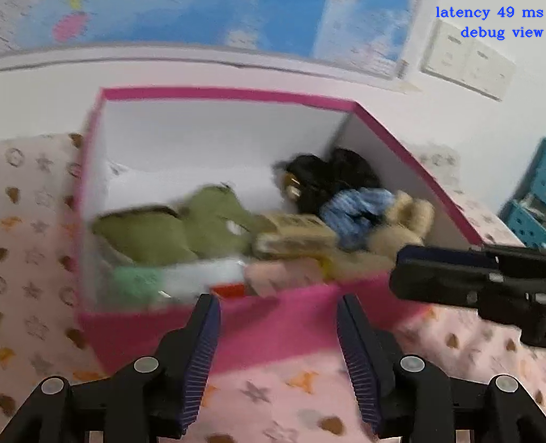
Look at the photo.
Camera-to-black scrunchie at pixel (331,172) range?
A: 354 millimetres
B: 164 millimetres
A
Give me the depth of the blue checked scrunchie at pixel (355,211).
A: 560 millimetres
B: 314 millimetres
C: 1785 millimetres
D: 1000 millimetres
B
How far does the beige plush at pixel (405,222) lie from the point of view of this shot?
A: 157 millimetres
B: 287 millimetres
B
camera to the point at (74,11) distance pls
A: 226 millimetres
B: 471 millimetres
A
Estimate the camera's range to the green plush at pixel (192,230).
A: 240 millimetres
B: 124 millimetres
A
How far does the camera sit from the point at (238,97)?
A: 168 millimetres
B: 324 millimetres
B
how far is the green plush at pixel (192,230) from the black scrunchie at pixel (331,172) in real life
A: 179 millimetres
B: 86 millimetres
A
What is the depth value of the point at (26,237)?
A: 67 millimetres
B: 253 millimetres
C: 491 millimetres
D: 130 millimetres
B
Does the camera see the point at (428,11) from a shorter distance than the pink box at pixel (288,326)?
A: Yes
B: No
B
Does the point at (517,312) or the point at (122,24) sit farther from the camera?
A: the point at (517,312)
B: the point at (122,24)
B
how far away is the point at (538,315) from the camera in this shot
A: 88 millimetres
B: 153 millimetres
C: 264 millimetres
A
